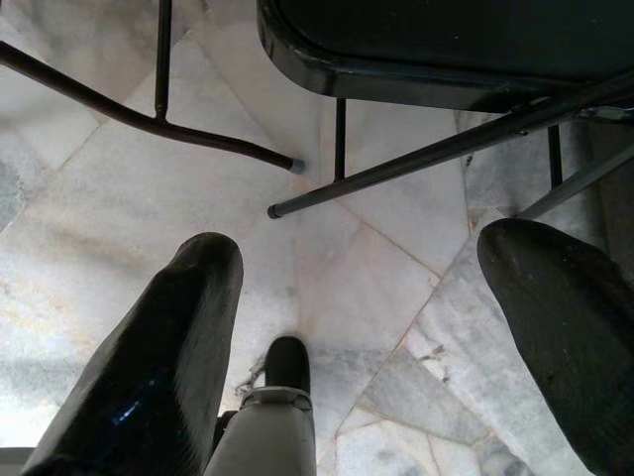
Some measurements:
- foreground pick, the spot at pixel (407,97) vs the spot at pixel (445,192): The spot at pixel (407,97)
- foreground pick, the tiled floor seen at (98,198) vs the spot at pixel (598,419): The spot at pixel (598,419)
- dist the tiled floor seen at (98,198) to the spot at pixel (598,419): 0.736 m
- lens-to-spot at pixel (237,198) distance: 0.673 m
